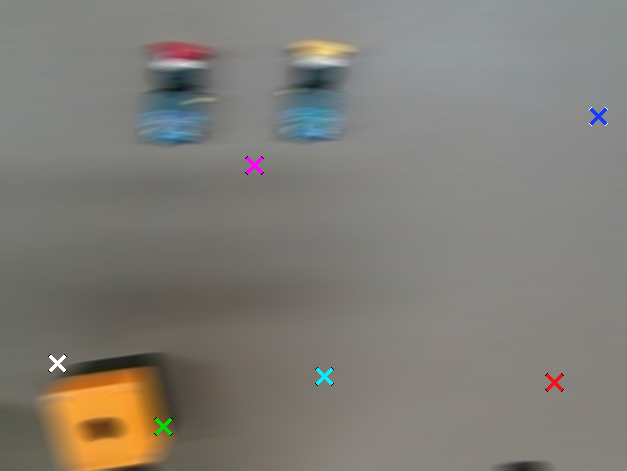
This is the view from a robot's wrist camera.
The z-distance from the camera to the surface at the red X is 570 mm.
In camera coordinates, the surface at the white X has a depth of 583 mm.
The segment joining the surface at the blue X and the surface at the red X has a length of 256 mm.
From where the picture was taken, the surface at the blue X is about 513 mm away.
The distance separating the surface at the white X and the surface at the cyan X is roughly 250 mm.
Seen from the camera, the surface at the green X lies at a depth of 571 mm.
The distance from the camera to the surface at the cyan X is 577 mm.
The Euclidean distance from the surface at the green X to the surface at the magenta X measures 257 mm.
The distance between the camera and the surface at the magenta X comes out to 534 mm.
